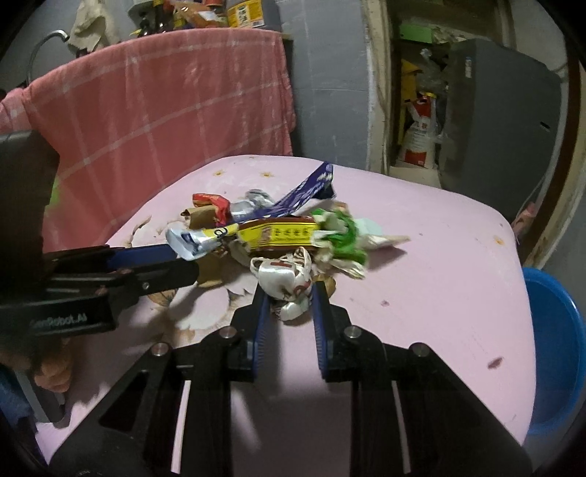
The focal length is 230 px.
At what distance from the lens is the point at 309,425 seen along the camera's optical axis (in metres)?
0.079

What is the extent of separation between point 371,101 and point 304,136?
23.7cm

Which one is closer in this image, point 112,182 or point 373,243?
point 373,243

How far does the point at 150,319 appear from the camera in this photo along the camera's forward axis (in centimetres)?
13.2

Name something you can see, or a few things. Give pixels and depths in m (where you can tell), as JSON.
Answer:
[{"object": "yellow wrapper", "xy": [278, 231], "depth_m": 0.142}, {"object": "blue basin", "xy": [553, 345]}, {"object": "crumpled white wrapper", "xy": [288, 281], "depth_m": 0.109}, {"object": "pink checked cloth", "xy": [165, 121], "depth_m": 0.272}]

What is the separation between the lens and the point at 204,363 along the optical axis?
0.061 m

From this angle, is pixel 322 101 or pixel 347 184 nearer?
pixel 347 184

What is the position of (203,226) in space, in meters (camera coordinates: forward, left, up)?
(0.164, 0.066, 0.005)

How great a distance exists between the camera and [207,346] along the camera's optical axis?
70mm

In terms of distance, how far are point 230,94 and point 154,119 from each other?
0.165 metres

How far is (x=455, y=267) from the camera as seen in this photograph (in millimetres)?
138

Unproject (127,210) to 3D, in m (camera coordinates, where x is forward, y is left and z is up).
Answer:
(0.274, 0.242, 0.033)

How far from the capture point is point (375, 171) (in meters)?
0.630

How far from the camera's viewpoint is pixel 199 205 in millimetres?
177

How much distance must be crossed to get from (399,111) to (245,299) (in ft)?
4.808

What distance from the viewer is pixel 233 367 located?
0.215ft

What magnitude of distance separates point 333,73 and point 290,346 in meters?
0.621

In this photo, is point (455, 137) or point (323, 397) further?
point (455, 137)
